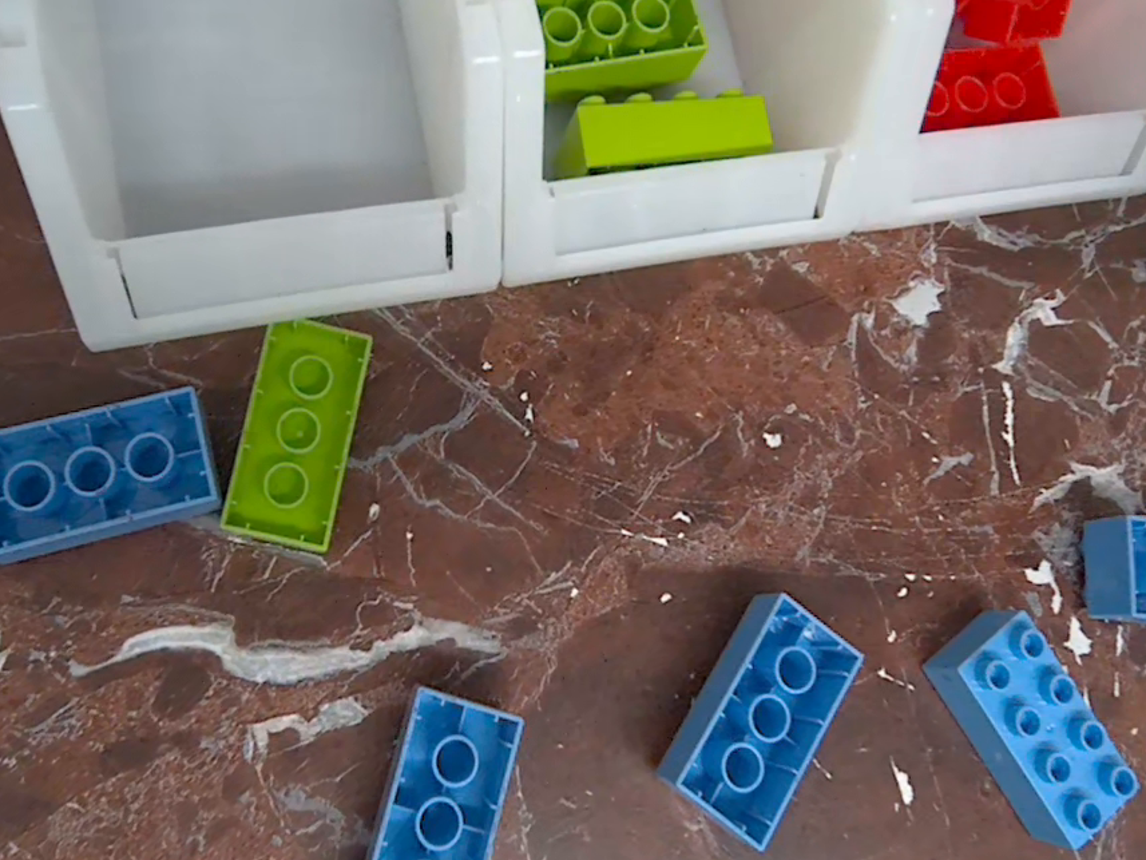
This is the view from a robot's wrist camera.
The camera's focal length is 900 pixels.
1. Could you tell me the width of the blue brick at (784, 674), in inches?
Close to 1.5 inches.
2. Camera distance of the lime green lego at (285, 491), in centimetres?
Somewhere near 27.0 centimetres.
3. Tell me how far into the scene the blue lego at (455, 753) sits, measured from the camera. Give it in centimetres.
That's 25.7 centimetres.
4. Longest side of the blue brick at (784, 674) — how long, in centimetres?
I'd guess 6.5 centimetres.
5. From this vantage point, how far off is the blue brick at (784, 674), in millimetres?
The depth is 280 millimetres.
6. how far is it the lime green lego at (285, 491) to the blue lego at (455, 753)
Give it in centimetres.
Just about 8.7 centimetres.
